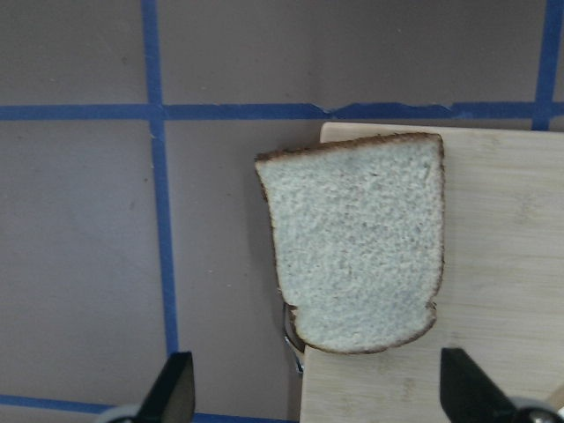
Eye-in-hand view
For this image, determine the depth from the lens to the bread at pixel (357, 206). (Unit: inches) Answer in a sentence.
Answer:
The range from the camera to the bread at pixel (357, 206) is 9.3 in.
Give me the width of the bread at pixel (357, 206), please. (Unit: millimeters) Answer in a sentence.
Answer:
The true width of the bread at pixel (357, 206) is 98 mm.
